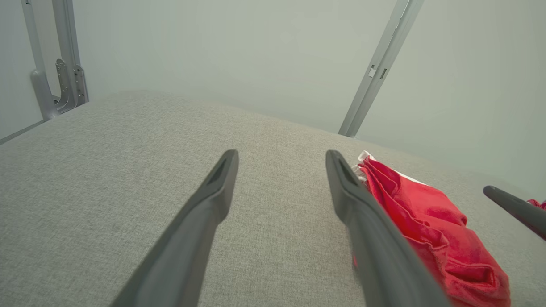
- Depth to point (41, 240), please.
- 16.7 cm
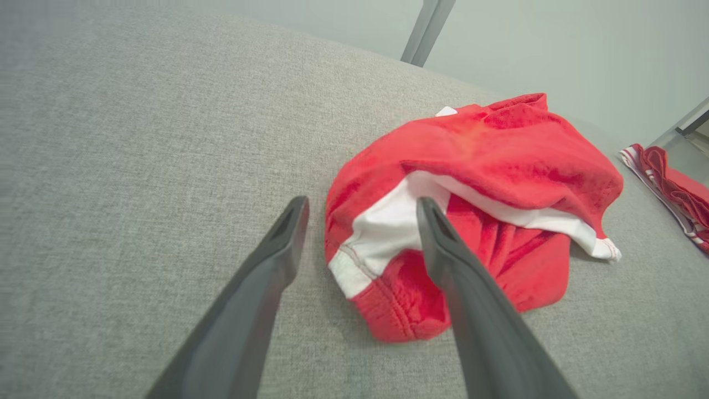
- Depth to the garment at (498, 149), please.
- 17.4 cm
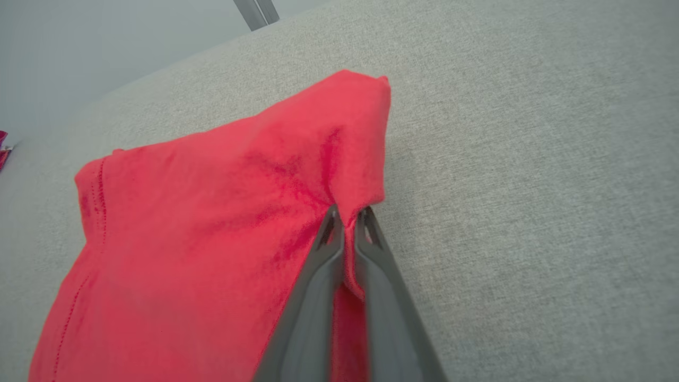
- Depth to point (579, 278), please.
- 11.6 cm
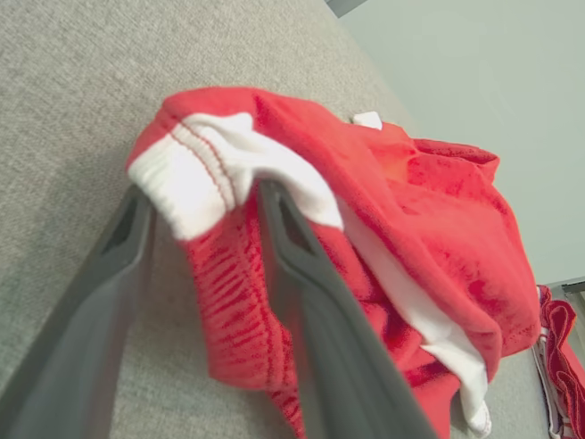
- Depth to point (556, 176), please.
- 99.1 cm
